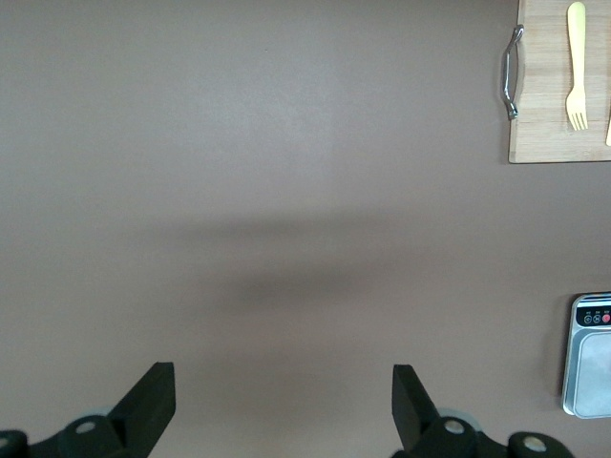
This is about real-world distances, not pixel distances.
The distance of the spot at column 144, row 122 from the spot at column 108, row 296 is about twenty-four centimetres.
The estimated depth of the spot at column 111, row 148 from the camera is forty-eight centimetres.
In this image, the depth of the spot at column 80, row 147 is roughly forty-seven centimetres.
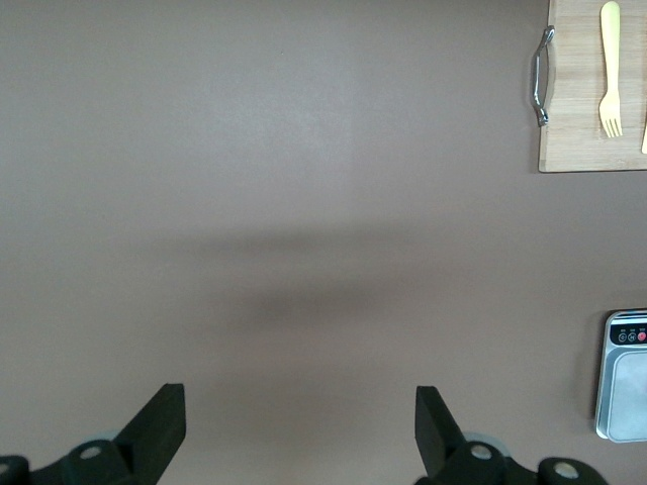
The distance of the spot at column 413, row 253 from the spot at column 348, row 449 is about thirty-one centimetres.
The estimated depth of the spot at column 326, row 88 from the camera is forty-eight centimetres.
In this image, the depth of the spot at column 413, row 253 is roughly fifty-three centimetres.
